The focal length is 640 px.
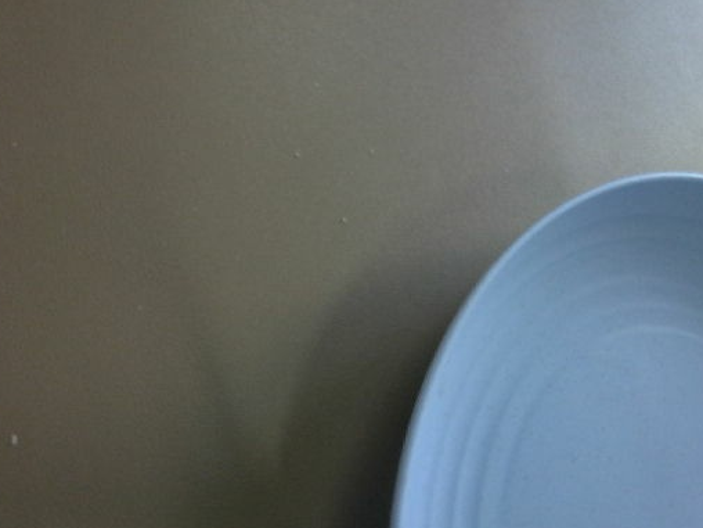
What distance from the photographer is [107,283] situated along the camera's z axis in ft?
0.57

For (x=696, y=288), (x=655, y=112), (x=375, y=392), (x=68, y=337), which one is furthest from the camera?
(x=655, y=112)

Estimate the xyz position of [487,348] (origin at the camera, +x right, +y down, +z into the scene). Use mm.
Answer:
(39, 24, 180)

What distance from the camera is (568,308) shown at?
19.7cm

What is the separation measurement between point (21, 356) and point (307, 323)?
0.07m

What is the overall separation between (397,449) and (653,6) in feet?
0.69

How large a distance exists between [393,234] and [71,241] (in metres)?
0.09

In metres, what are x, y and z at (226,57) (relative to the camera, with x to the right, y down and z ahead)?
(-0.038, -0.063, 0.197)

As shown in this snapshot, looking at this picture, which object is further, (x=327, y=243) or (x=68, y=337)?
(x=327, y=243)

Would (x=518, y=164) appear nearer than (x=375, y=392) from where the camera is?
No

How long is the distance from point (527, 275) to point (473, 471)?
58 mm

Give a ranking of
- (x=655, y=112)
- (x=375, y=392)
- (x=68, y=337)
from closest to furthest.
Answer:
(x=68, y=337), (x=375, y=392), (x=655, y=112)

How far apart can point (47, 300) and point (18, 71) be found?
0.06 metres

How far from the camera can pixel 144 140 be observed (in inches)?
7.26

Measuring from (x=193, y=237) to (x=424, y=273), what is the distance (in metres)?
0.07

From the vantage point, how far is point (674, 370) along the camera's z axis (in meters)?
0.21

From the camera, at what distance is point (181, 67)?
0.19 meters

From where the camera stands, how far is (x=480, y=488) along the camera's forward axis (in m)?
0.18

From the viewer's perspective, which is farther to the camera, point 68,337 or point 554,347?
point 554,347

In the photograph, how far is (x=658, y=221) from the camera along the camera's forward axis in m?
0.20

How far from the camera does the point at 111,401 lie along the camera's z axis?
0.552 feet

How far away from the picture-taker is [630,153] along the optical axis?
24.5 centimetres

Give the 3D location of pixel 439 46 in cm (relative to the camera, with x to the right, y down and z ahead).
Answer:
(3.1, -7.6, 22.4)
